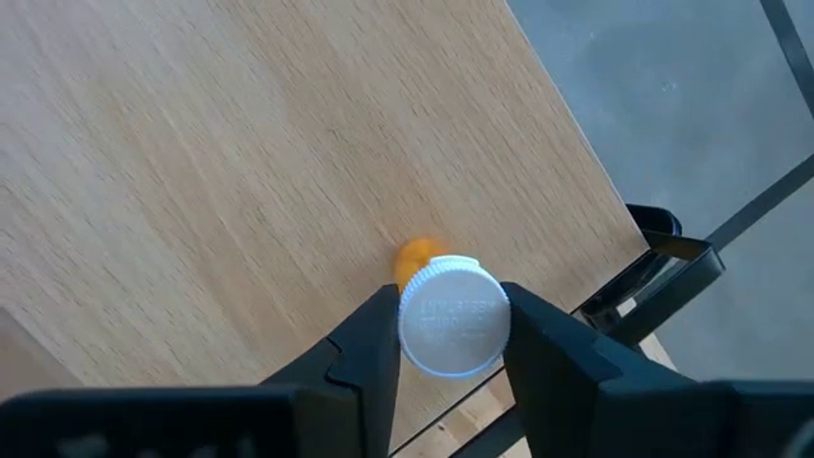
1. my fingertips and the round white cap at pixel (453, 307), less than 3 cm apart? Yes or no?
Yes.
